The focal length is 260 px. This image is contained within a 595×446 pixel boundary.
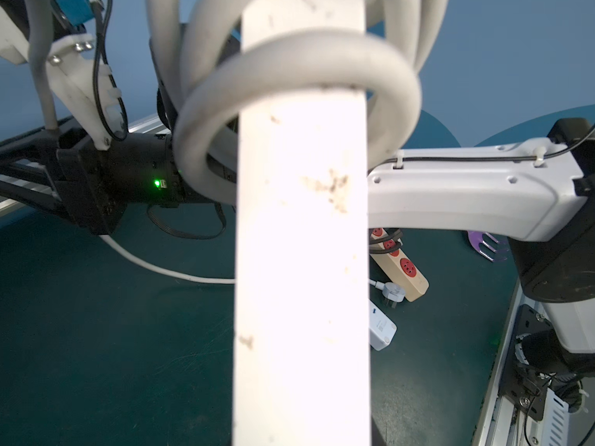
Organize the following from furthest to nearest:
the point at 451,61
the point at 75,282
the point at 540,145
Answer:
the point at 451,61
the point at 75,282
the point at 540,145

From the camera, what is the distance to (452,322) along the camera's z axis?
17.97 inches

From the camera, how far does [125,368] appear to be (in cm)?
32.1

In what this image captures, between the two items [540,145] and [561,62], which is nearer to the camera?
[540,145]

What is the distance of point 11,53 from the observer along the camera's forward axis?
6.00 inches

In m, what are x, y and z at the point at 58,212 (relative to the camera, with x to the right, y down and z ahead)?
(-0.169, -0.007, 0.189)

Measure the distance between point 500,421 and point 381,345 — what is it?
22.4 cm

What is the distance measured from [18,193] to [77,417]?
257 millimetres

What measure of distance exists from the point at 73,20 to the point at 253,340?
9.17 inches

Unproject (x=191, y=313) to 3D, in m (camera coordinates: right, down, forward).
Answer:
(-0.151, 0.123, 0.372)

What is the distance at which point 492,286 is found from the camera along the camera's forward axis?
0.521 metres

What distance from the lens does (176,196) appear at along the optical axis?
20.1 centimetres

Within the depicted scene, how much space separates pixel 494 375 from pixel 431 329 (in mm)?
123

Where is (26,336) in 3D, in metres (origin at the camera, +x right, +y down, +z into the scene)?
(-0.331, 0.130, 0.318)

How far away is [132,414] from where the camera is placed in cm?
29.9

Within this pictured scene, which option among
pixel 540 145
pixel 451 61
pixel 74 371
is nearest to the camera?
pixel 540 145

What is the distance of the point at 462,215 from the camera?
0.199 metres

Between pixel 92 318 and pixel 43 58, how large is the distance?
305 mm

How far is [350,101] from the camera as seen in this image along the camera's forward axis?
2.14 inches

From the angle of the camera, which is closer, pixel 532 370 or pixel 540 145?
pixel 540 145

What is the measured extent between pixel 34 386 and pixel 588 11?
89.9cm

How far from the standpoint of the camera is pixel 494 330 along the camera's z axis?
0.467 metres

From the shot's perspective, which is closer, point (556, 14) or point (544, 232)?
point (544, 232)
